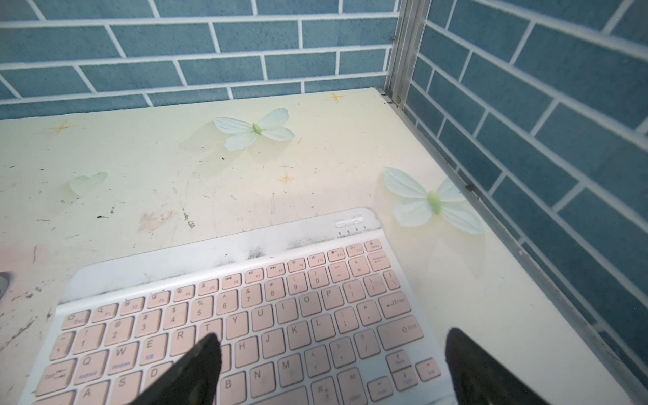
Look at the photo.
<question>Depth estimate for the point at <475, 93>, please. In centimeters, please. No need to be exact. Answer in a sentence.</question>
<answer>The estimated depth of the point at <475, 93> from the camera is 29 cm.</answer>
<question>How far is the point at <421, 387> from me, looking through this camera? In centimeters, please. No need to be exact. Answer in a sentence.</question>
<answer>The range from the camera to the point at <421, 387> is 14 cm.</answer>
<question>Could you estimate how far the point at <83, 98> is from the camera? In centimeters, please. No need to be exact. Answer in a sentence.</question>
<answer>From the viewpoint of this photo, the point at <83, 98> is 33 cm away.</answer>
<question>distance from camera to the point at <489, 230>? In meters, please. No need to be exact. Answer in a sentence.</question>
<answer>The point at <489, 230> sits 0.23 m from the camera.</answer>
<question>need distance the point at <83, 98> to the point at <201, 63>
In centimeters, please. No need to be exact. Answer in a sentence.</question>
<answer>The point at <201, 63> lies at a distance from the point at <83, 98> of about 18 cm.</answer>
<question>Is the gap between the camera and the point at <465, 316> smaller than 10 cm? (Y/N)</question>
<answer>N</answer>
